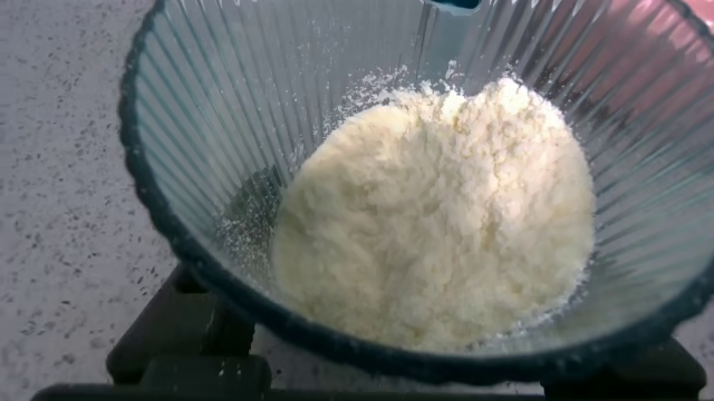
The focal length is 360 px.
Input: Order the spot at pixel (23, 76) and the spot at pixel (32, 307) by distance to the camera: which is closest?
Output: That would be the spot at pixel (32, 307).
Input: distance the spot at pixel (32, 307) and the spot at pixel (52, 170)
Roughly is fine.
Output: Approximately 83mm.
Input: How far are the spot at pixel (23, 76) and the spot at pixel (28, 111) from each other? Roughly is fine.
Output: My estimate is 38mm.
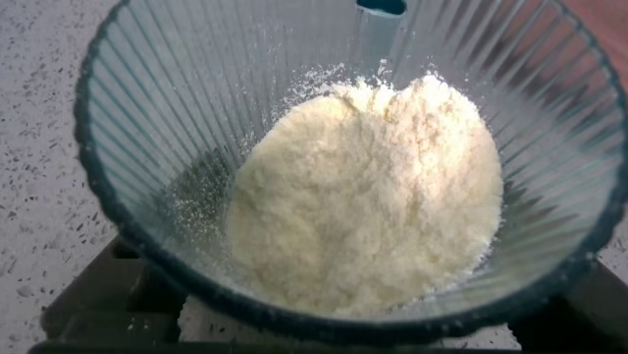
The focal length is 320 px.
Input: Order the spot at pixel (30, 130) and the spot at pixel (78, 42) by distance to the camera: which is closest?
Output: That would be the spot at pixel (30, 130).
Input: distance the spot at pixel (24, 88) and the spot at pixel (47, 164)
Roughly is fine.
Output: Approximately 63mm.
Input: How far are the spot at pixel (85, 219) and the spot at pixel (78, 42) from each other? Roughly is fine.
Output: My estimate is 132mm.
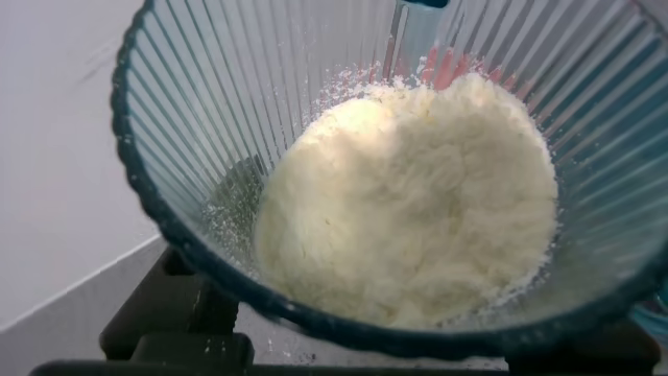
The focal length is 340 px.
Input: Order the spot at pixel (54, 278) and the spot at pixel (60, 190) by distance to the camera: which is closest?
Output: That would be the spot at pixel (60, 190).
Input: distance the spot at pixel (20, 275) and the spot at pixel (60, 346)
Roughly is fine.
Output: Approximately 129mm.
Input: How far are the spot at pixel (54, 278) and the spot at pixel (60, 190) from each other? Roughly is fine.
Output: My estimate is 235mm.
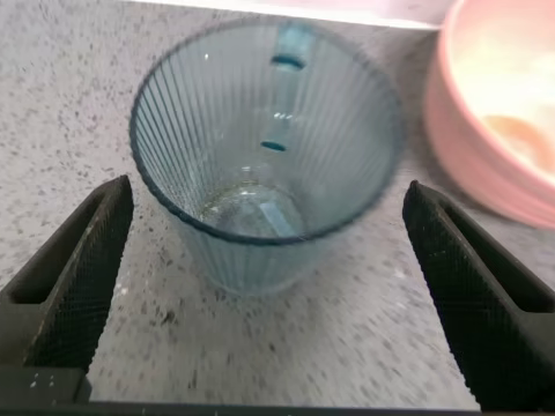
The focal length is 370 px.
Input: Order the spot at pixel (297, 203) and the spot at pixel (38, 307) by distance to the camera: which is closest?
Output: That would be the spot at pixel (38, 307).
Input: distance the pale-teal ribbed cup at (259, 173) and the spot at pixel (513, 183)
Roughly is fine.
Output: Approximately 115mm.
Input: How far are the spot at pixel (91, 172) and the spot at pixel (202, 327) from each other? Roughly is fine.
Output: My estimate is 118mm.
